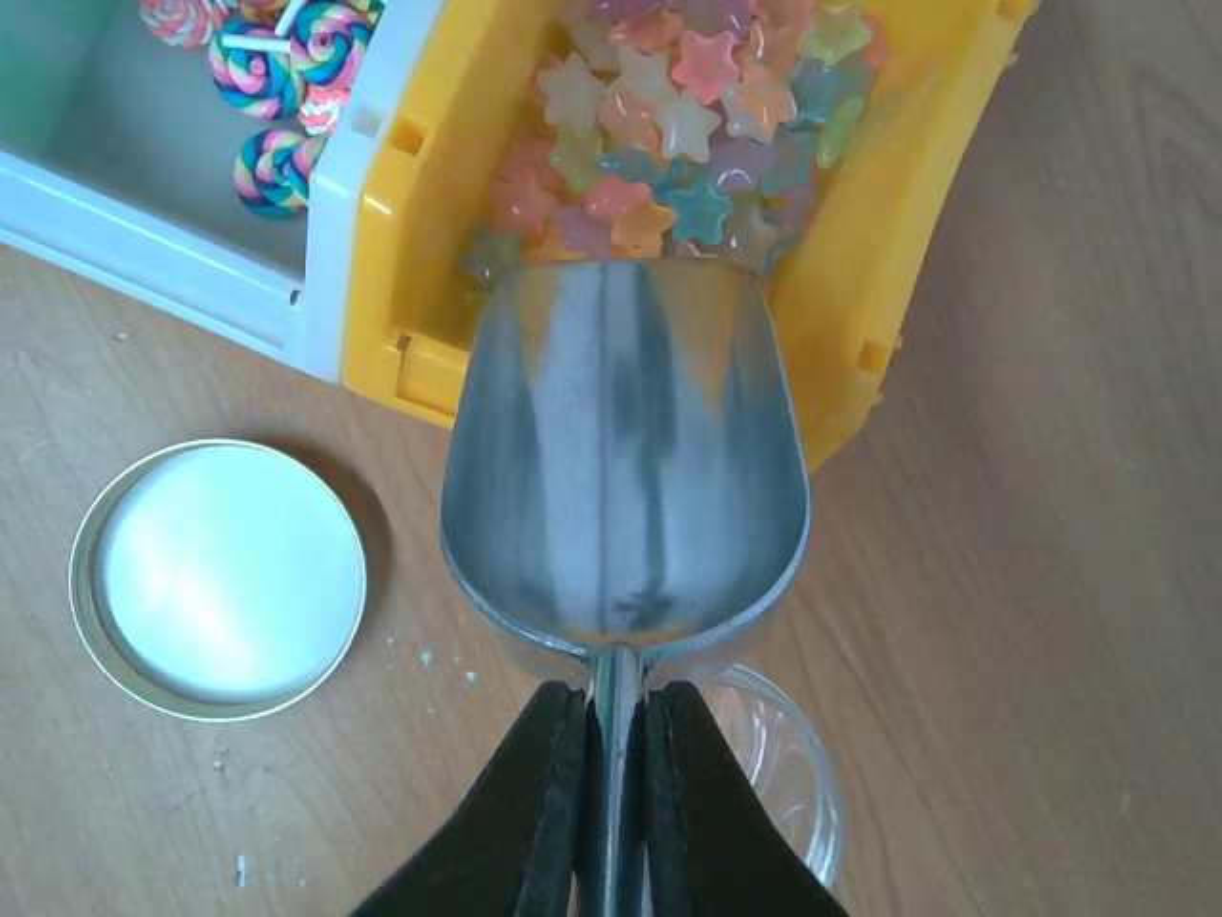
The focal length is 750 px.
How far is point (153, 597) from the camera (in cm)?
22.8
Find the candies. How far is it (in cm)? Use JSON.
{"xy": [669, 115], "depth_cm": 22.8}
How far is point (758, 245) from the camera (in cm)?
23.7
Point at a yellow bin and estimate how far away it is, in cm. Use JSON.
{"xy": [898, 251], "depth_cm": 17.4}
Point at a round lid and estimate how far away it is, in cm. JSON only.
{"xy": [216, 579], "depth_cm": 23.0}
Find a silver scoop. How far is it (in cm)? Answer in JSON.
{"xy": [621, 461], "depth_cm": 11.5}
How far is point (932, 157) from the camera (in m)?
0.174
